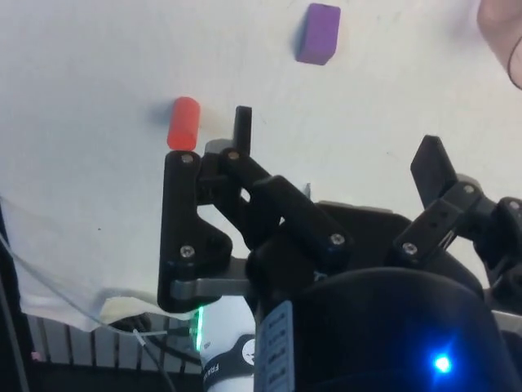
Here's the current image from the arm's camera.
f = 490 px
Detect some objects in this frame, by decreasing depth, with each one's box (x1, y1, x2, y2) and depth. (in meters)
- red cylinder: [167, 96, 201, 150]; 0.474 m
- purple block: [296, 3, 341, 65]; 0.450 m

